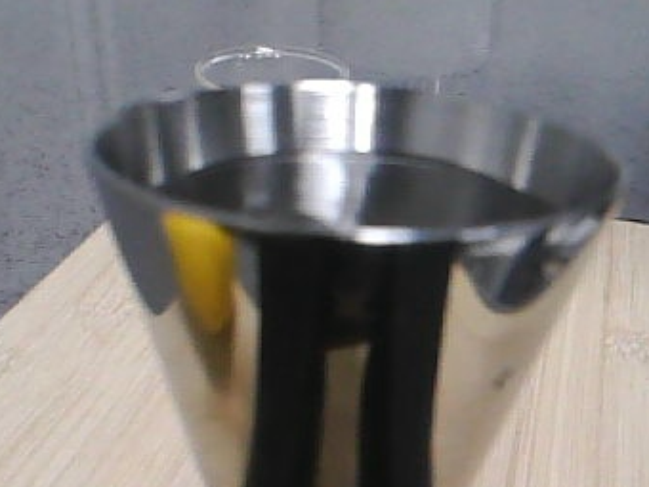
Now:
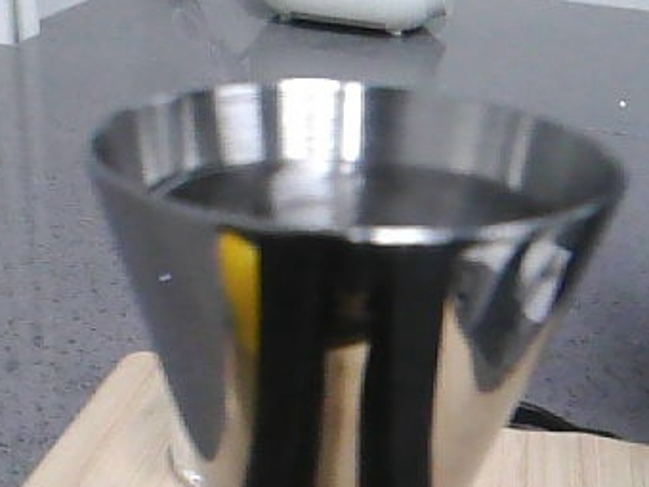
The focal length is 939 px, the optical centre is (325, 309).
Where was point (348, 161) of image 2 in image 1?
moved
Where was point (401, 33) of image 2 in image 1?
out of view
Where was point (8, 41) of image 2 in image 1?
out of view
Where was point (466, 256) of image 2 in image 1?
moved
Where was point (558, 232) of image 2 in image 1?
moved
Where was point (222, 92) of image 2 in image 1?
moved
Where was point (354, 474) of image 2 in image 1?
moved
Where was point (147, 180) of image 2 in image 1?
moved
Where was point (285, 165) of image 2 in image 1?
moved
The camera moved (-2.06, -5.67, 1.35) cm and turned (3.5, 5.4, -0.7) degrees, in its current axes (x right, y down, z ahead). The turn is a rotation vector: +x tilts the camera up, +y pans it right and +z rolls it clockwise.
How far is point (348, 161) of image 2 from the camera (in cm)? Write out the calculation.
In image 1: it moved, so can't triangulate
Depth ≈ 10.7 cm
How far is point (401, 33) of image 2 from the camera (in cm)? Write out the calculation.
In image 1: out of view, so can't triangulate
Depth ≈ 100.4 cm
